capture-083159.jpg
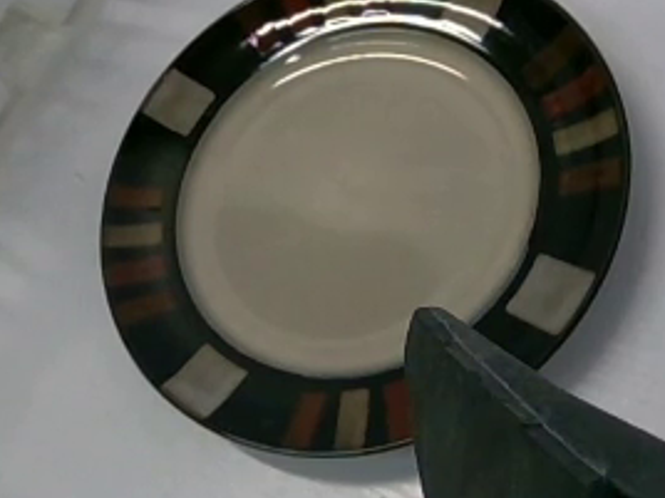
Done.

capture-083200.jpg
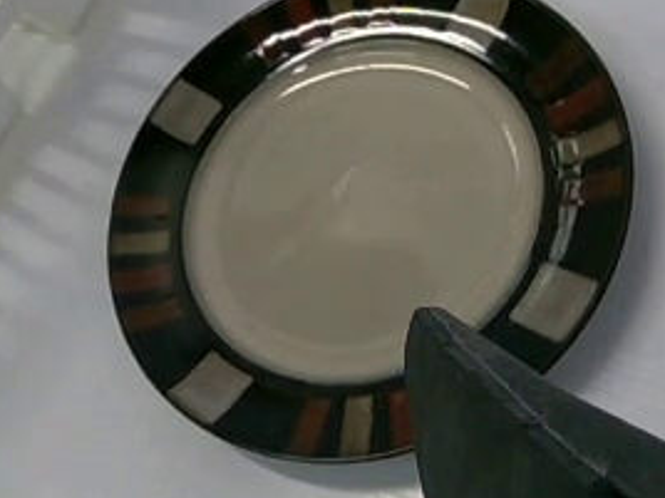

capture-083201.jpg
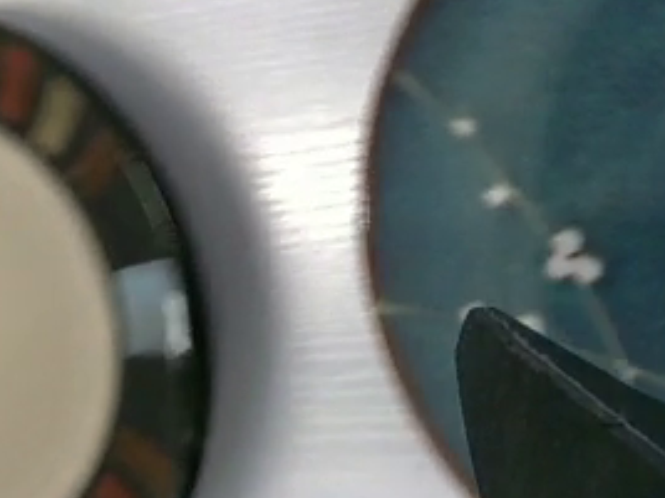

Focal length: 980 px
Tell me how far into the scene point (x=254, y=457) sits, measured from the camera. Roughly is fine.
approx. 31 centimetres

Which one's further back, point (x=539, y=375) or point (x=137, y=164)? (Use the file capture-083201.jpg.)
point (x=137, y=164)

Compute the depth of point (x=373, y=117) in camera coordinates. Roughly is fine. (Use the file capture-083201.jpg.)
approx. 25 centimetres

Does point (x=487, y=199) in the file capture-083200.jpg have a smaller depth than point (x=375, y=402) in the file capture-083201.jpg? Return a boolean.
false

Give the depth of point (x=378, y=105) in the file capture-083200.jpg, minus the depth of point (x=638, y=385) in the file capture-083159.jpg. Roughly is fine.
7 centimetres

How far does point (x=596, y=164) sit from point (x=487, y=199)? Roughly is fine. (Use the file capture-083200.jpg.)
approx. 4 centimetres

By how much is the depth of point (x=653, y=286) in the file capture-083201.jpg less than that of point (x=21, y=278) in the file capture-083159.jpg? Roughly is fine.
21 centimetres

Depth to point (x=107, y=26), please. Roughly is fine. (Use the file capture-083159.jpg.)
approx. 51 centimetres

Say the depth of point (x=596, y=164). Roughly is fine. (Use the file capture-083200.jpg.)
approx. 37 centimetres

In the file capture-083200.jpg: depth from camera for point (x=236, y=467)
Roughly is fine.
approx. 40 centimetres

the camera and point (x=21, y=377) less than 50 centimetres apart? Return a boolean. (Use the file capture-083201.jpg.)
true

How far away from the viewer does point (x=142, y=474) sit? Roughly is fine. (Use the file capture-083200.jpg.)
approx. 41 centimetres

